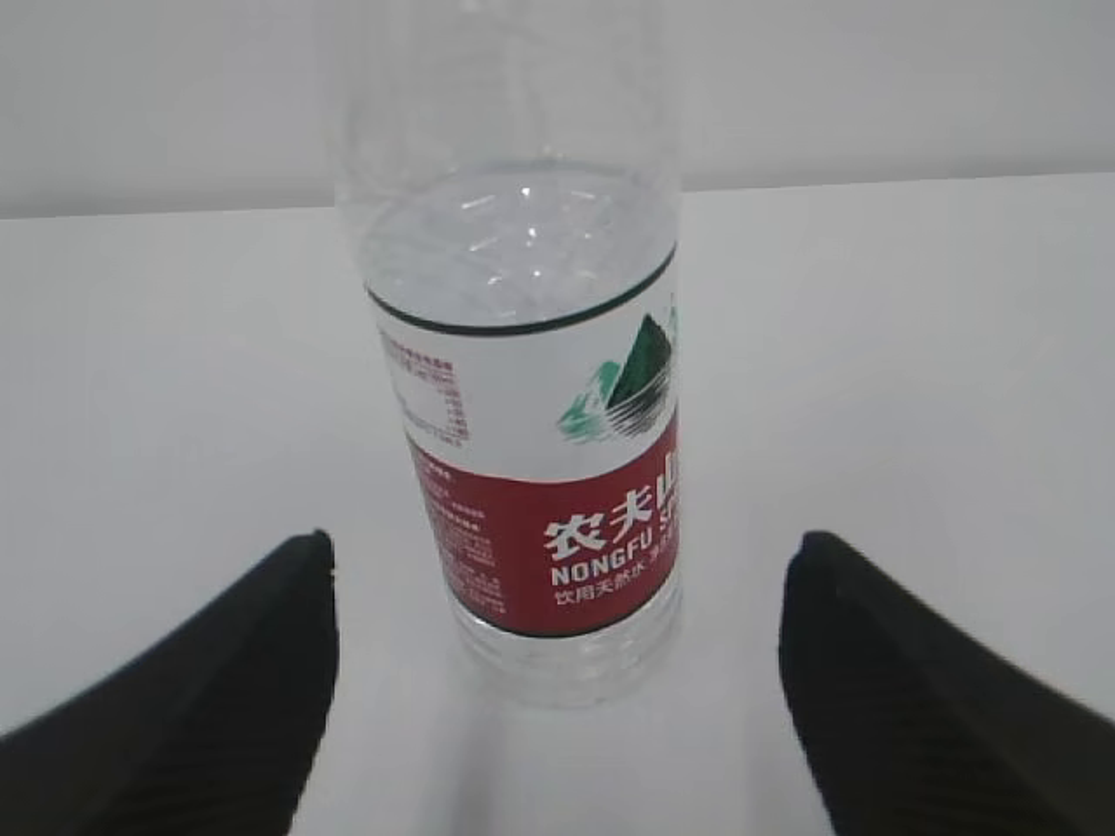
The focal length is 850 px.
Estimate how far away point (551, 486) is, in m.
0.169
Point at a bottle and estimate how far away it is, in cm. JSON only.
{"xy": [500, 131], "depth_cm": 43.4}
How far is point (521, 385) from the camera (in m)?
0.153
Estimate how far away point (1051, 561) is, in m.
0.245
